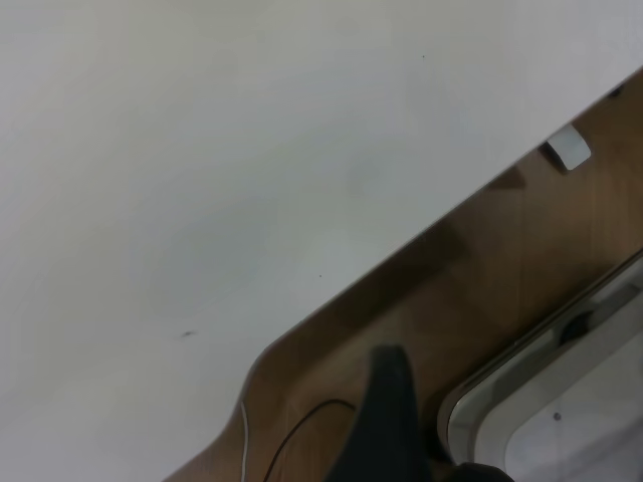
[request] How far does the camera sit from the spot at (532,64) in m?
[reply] 0.404 meters.
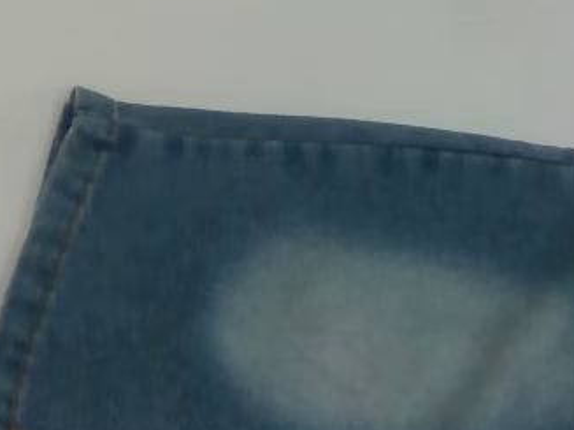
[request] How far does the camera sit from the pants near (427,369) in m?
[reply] 0.394 meters.
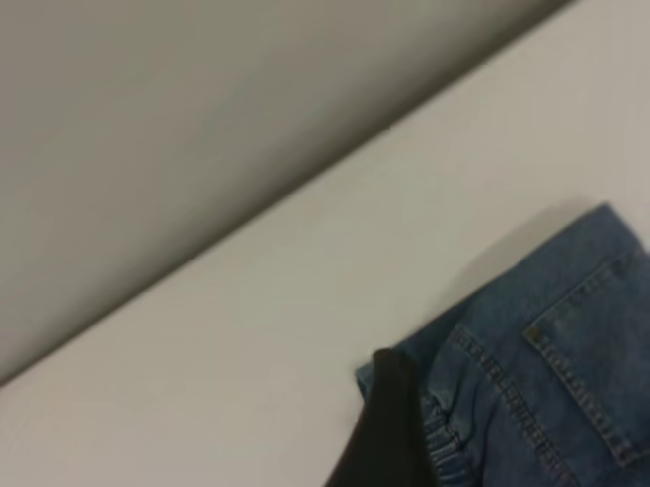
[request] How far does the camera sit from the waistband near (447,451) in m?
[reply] 0.438 meters.
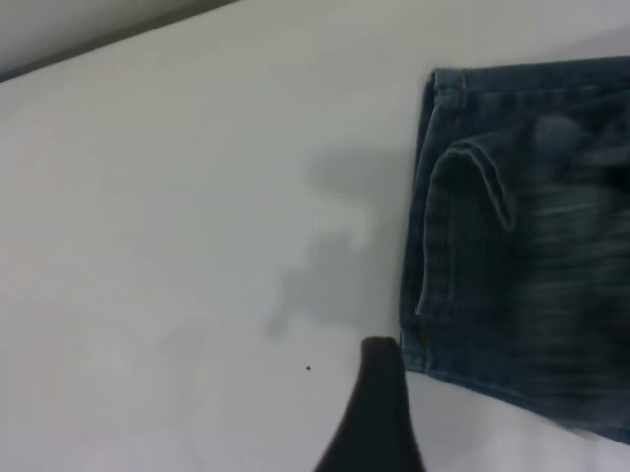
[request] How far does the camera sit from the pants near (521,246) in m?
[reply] 0.354 meters.
